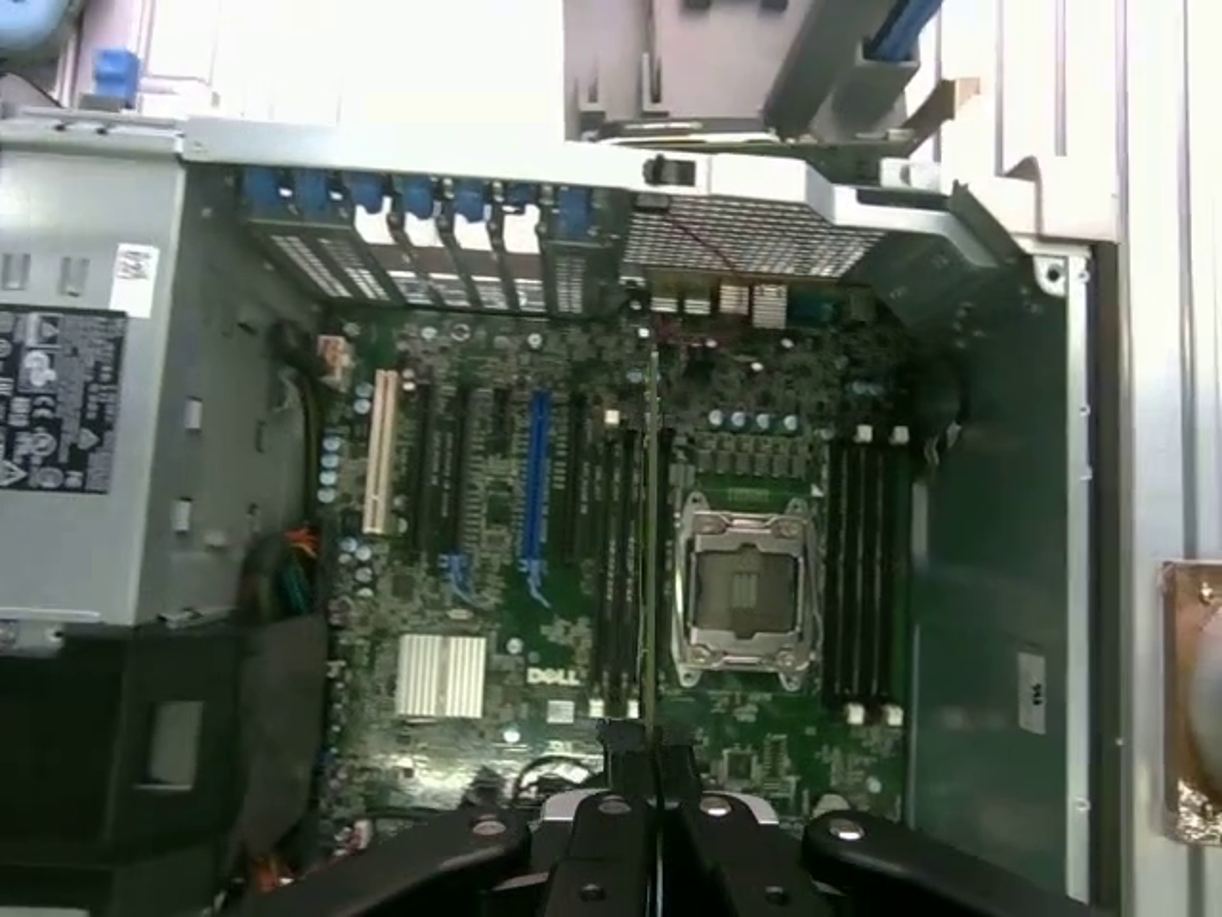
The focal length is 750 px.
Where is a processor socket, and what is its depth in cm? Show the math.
Pixel: (745, 564)
Endpoints: (743, 670), (751, 514)
Apparent size = √((751 - 743)² + (670 - 514)²) = 156 px
Physical size ≈ 8.4 cm
Distance from the camera = focal length × physical size / apparent size = 750 × 8.4 / 156 = 40.4 cm
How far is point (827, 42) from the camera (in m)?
0.373
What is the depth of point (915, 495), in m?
0.416
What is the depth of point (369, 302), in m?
0.409
